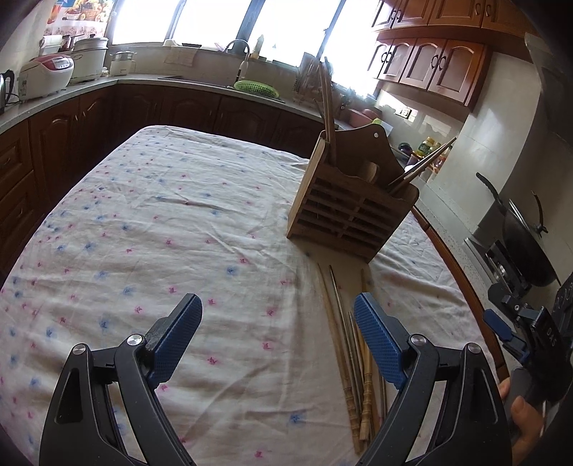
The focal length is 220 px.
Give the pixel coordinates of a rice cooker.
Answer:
(45,75)

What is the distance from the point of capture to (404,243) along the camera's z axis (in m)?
0.415

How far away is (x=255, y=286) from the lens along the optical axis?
22.4 centimetres

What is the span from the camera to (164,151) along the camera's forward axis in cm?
37.6

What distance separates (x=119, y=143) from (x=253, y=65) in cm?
111.1

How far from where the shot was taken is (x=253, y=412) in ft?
0.423

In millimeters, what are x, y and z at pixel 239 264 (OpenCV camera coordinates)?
(-40, 32, 238)

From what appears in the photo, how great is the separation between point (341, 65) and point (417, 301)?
200.8 centimetres

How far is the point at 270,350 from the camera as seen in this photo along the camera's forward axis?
0.578 ft

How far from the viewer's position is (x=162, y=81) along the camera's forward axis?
0.898 m

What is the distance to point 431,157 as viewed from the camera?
0.239 m

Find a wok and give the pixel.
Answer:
(519, 229)

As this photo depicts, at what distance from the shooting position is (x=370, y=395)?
0.159m

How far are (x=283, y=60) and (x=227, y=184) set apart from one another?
166.5 cm

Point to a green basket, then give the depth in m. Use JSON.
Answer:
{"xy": [256, 88], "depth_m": 1.105}

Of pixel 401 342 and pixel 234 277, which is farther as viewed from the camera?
pixel 234 277

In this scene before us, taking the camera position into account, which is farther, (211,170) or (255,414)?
(211,170)

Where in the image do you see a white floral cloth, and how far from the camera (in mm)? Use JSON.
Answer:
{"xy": [161, 233], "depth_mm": 230}

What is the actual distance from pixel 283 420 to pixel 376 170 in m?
0.270

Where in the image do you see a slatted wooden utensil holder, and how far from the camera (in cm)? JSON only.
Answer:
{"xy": [349, 212], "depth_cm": 27.0}

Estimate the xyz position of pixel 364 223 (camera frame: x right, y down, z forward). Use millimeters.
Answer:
(120, -16, 281)

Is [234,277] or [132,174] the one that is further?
[132,174]
